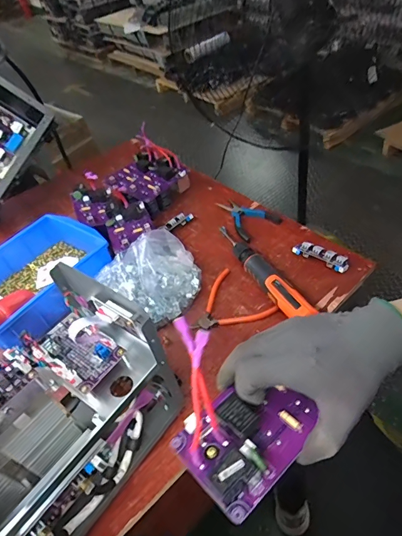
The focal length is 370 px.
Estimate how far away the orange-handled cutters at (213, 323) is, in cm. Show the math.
Edges: (219, 273), (274, 313)
Actual size across the view ≈ 11.8 cm
Size in the image = sqrt((274 - 219)^2 + (313 - 273)^2) = 68 px
Distance from the camera = focal length * actual size / size in the image = 370 * 11.8 / 68 = 64.2 cm
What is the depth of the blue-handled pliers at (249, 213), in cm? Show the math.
Edges: (219, 203), (248, 243)
Actual size across the view ≈ 10.7 cm
Size in the image = sqrt((248 - 219)^2 + (243 - 203)^2) = 49 px
Distance from the camera = focal length * actual size / size in the image = 370 * 10.7 / 49 = 80.8 cm
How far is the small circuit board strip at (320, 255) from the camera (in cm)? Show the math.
Edges: (293, 246), (348, 268)
Actual size across the view ≈ 11.3 cm
Size in the image = sqrt((348 - 293)^2 + (268 - 246)^2) = 59 px
Distance from the camera = focal length * actual size / size in the image = 370 * 11.3 / 59 = 70.9 cm
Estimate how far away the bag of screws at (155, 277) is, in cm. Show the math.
Edges: (118, 253), (188, 307)
Actual size across the view ≈ 15.2 cm
Size in the image = sqrt((188 - 118)^2 + (307 - 253)^2) = 88 px
Distance from the camera = focal length * actual size / size in the image = 370 * 15.2 / 88 = 63.9 cm
